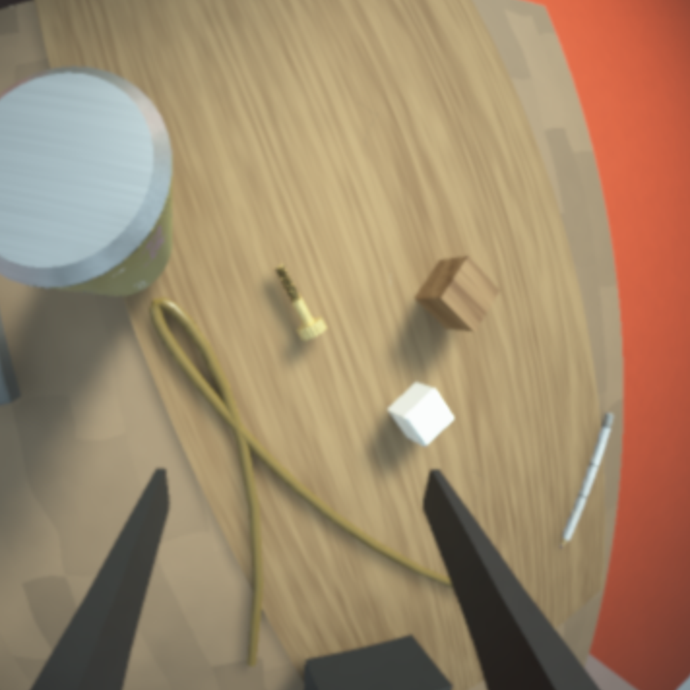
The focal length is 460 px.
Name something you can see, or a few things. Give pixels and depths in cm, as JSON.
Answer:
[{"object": "cube", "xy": [421, 413], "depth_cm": 24.3}, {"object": "pen", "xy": [588, 477], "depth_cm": 33.2}, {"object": "can", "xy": [68, 185], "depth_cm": 7.8}, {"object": "bolt", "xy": [301, 309], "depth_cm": 22.7}]

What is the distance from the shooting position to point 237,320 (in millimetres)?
226

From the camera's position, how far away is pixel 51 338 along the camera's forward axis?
0.194 metres

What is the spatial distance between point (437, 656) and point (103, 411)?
308 mm

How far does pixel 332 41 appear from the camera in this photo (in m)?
0.230

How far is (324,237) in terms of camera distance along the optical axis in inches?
9.39

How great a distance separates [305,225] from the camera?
0.234 metres

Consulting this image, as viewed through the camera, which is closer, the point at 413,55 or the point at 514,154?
the point at 413,55

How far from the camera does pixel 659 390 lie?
1.781 m

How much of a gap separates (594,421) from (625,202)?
170.4cm

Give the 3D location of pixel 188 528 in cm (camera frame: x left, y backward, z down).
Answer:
(8.3, -22.8, 10.2)

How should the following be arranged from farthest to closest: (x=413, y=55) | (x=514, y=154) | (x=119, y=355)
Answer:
(x=514, y=154), (x=413, y=55), (x=119, y=355)

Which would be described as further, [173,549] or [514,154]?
[514,154]

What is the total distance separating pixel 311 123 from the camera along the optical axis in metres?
0.230

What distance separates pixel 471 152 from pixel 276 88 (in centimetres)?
12.9

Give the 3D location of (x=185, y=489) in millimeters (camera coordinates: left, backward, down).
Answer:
(83, -226, 78)

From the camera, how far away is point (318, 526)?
0.253 m

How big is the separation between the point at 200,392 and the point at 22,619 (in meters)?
0.191
